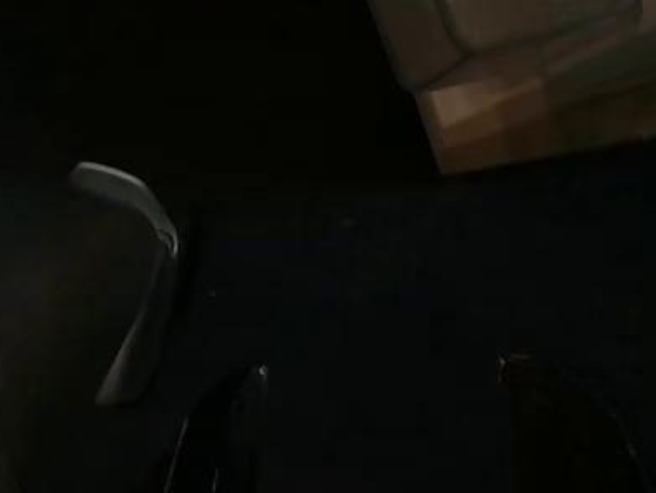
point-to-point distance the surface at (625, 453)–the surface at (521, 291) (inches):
26.3
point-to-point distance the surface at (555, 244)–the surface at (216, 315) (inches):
14.5
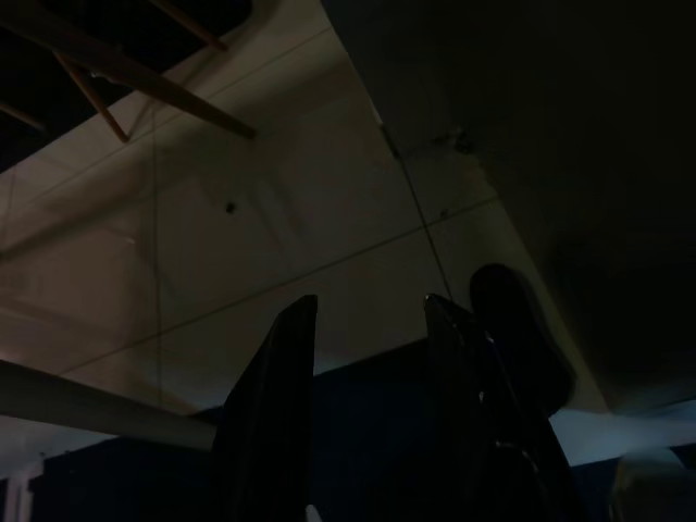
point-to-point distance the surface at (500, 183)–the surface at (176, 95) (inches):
23.6
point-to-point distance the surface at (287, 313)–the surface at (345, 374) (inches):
24.1
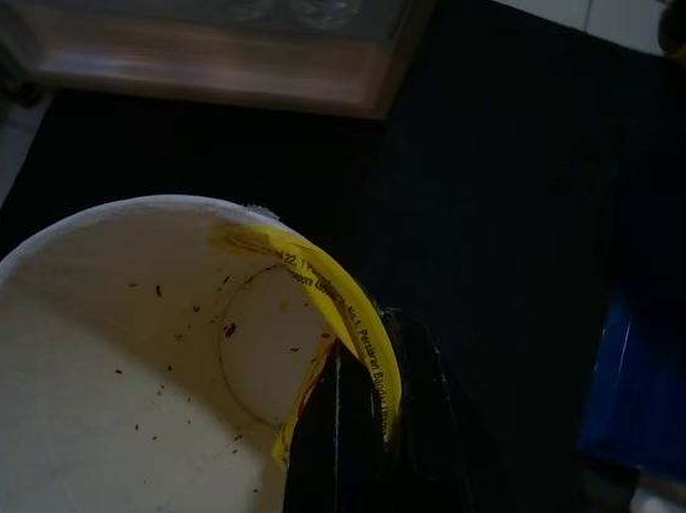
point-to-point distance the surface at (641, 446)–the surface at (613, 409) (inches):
2.4
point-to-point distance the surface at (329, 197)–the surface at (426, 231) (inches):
5.9
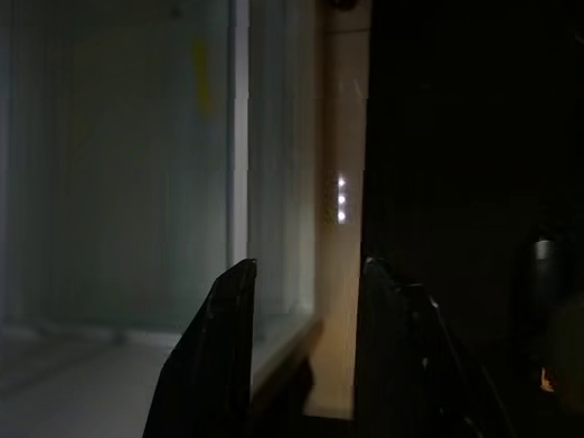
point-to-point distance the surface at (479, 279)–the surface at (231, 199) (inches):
15.8
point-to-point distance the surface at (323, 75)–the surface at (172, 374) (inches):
26.5
